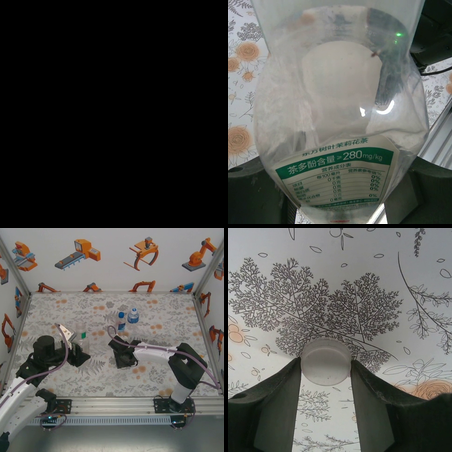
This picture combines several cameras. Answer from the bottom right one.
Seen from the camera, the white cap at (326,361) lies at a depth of 0.135 meters.
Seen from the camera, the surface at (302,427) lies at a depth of 0.199 meters.
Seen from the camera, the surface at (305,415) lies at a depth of 0.188 meters.
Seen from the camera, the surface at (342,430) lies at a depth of 0.201 meters.
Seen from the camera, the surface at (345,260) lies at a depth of 0.113 meters.
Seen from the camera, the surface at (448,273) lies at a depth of 0.118 meters.
